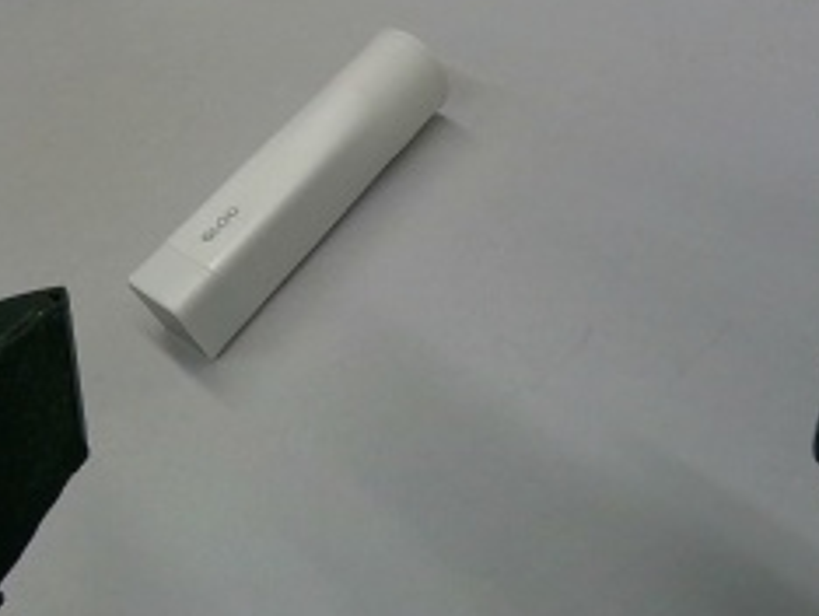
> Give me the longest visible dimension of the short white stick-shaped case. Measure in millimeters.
90 millimetres.
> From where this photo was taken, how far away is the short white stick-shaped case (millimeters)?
174 millimetres.
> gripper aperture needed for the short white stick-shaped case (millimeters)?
24 millimetres.
